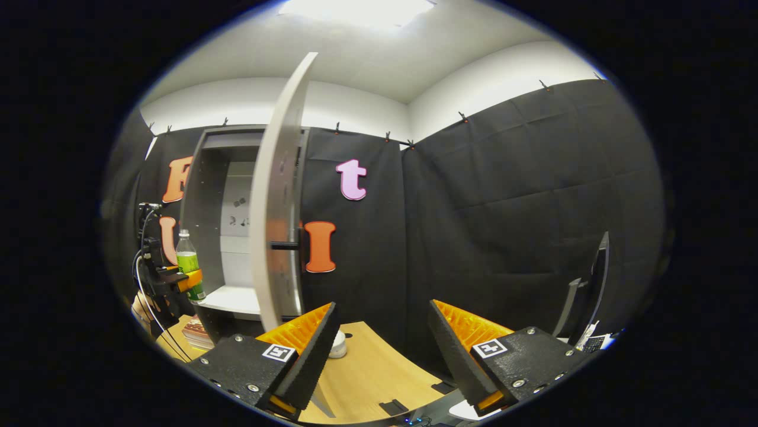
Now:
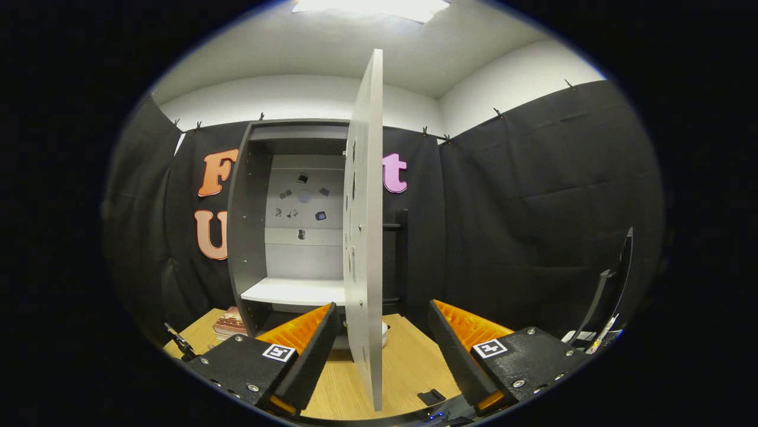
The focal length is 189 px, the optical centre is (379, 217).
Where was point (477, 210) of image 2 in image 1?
[437, 216]
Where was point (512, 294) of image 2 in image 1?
[476, 302]
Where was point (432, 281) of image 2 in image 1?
[393, 290]
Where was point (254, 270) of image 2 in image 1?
[209, 278]
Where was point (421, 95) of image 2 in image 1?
[390, 100]
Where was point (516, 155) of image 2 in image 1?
[479, 159]
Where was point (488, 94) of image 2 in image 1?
[458, 98]
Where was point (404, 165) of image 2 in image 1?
[363, 171]
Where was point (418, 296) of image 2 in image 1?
[379, 305]
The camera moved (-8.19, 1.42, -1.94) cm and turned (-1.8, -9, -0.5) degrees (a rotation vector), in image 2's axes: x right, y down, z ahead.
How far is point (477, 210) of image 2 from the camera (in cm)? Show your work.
Match in image 1: (437, 216)
Lens distortion: too large to triangulate
Estimated depth ≈ 105.2 cm
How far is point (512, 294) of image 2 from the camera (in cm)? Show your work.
Match in image 1: (476, 302)
Lens distortion: too large to triangulate
Estimated depth ≈ 69.9 cm
